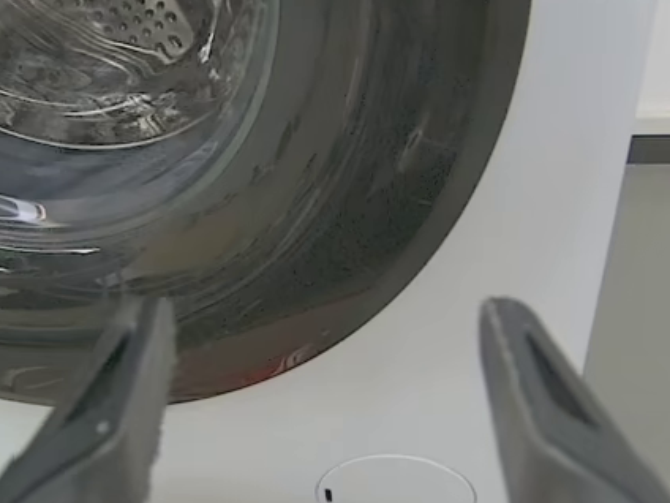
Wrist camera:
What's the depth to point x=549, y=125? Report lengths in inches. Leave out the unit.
14.6
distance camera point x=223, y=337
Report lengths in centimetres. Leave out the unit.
42.3
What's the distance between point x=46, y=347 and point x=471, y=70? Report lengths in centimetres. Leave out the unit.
29.2
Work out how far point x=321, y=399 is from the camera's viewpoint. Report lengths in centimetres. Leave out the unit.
51.0
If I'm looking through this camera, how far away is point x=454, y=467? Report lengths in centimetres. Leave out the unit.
54.1
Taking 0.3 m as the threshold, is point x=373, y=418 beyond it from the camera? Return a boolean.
true
